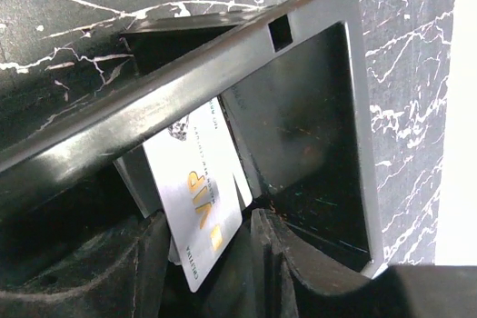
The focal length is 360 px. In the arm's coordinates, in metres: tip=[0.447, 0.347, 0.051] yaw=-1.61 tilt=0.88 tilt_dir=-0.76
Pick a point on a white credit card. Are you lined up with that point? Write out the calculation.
White credit card: pixel (187, 153)
Where the gripper would land if it went straight down: (203, 211)
Error right in the image ≈ -0.008 m
Error up in the image ≈ 0.027 m
Image right, in the arm's axes = (cos(yaw), sin(yaw)) = (cos(-1.61), sin(-1.61)) = (-0.039, -0.999)
Image up, in the arm's axes = (-sin(yaw), cos(yaw)) = (0.999, -0.039)
Move = error right × image right + error up × image up = -0.008 × (-0.039, -0.999) + 0.027 × (0.999, -0.039) = (0.027, 0.007) m
New position = tip + move = (0.447, 0.347) + (0.027, 0.007) = (0.474, 0.354) m
Distance to move = √(0.027² + 0.007²) = 0.028 m
Lined up (within 0.02 m)? 0.028 ≥ 0.02, so no
